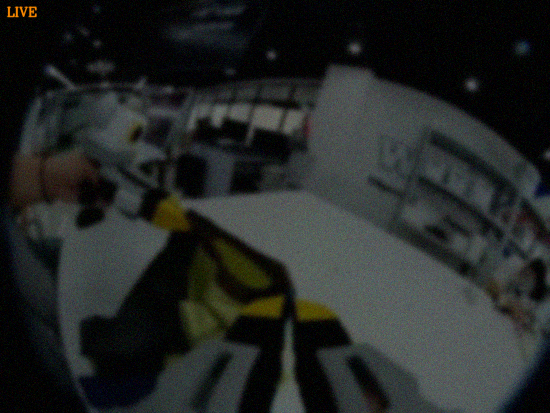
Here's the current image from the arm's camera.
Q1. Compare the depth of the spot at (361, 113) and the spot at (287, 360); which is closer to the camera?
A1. the spot at (287, 360)

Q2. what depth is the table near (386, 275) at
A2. 0.47 meters

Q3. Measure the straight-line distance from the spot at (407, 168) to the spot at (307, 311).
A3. 2.63 meters

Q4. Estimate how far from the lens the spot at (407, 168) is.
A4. 2.01 meters

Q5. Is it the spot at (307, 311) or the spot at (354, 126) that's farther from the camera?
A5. the spot at (354, 126)

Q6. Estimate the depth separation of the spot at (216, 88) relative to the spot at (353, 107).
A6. 2.29 meters

